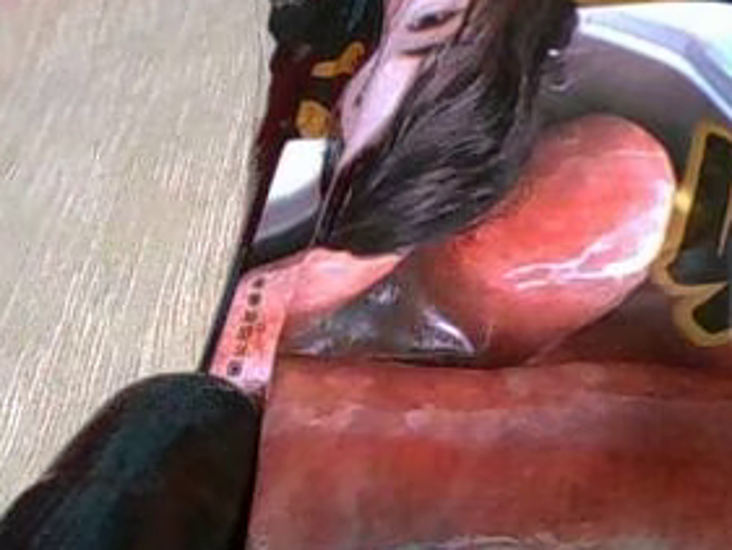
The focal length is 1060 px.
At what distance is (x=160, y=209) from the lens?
0.179 m

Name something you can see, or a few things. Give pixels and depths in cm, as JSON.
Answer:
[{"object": "glossy meat packet", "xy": [571, 264], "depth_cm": 9.1}]

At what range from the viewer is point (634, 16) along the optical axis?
10.3 centimetres

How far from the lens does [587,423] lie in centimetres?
8.2

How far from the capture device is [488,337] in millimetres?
91

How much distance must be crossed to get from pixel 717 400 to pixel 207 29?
16.6cm

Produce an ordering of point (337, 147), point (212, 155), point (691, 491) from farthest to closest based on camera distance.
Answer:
point (212, 155), point (337, 147), point (691, 491)

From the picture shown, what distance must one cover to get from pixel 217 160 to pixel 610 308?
108 millimetres

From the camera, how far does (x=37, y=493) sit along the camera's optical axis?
0.077 meters

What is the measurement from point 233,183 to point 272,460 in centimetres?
9.2

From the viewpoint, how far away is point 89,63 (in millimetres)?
236

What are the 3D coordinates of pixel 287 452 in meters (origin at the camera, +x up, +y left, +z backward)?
(-0.015, 0.006, -0.089)

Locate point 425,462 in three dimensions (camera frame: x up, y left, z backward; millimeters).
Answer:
(-15, -5, -85)

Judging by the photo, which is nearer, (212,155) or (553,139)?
(553,139)

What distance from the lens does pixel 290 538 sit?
0.281ft

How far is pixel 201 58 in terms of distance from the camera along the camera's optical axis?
21.6 cm

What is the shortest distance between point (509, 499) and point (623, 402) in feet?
0.041

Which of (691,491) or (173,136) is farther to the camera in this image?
(173,136)
